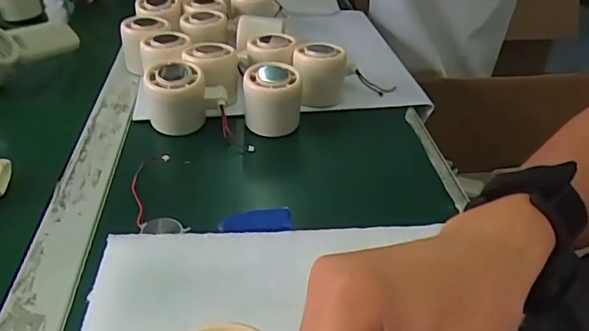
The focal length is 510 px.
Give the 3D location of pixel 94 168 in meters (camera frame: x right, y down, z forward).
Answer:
(-0.176, 0.003, 0.447)

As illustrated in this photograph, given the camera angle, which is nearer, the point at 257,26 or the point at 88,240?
the point at 88,240

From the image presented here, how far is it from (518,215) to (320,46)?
340mm

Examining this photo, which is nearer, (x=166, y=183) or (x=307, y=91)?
(x=166, y=183)

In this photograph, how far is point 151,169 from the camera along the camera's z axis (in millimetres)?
442

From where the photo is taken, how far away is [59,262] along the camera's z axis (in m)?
0.35

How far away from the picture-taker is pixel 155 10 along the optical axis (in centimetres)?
63.9

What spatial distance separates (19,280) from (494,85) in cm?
71.0

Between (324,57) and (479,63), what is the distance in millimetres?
442

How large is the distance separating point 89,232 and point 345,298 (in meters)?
0.26

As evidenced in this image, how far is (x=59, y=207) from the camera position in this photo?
0.40 meters

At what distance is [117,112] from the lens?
533mm

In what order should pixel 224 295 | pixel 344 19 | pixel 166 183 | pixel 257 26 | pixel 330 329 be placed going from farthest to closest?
pixel 344 19, pixel 257 26, pixel 166 183, pixel 224 295, pixel 330 329

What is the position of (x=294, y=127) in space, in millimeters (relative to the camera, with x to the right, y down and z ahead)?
(0, -37, 496)

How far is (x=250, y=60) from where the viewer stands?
1.836 ft

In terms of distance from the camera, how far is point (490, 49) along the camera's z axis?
83.7 cm

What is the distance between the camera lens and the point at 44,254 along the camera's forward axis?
0.36m

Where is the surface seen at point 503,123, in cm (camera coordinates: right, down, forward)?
(34.5, -6.9, 83.8)

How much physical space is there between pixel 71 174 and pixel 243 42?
0.27 m

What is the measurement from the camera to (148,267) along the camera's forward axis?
0.31 m

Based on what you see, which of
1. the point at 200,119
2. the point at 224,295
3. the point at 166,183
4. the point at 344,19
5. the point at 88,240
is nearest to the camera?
the point at 224,295

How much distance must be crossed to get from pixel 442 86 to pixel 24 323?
2.139ft

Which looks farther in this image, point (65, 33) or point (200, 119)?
point (65, 33)
